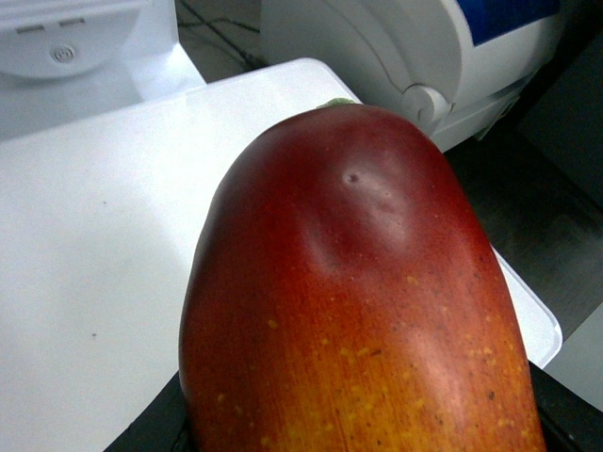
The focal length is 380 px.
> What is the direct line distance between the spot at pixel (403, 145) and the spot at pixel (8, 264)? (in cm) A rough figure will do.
about 19 cm
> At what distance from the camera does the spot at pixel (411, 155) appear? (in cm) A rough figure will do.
about 7 cm
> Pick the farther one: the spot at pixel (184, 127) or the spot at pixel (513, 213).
the spot at pixel (513, 213)
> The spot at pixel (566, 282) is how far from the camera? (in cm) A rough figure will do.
about 37 cm
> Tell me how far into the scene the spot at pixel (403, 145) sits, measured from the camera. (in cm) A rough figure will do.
about 8 cm
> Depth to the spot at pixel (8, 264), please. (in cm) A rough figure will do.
about 18 cm
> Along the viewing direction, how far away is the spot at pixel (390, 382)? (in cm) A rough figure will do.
about 6 cm
